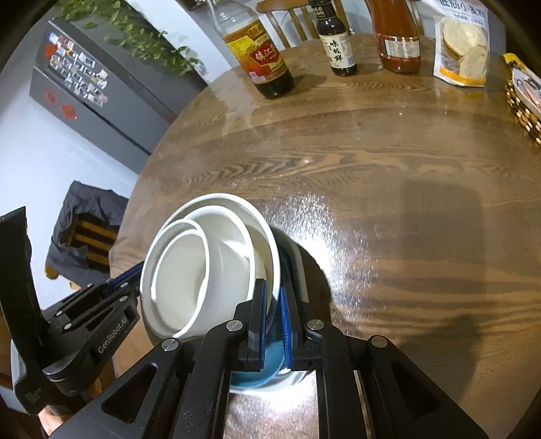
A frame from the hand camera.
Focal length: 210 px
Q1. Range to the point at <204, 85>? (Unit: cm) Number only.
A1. 111.1

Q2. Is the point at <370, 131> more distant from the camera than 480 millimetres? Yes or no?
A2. No.

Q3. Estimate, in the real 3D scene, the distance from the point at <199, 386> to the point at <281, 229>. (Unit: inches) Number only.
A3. 6.5

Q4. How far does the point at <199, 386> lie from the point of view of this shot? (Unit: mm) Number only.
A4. 46

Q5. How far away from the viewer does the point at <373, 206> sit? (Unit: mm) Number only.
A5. 167

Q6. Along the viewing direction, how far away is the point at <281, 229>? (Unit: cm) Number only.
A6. 20.0

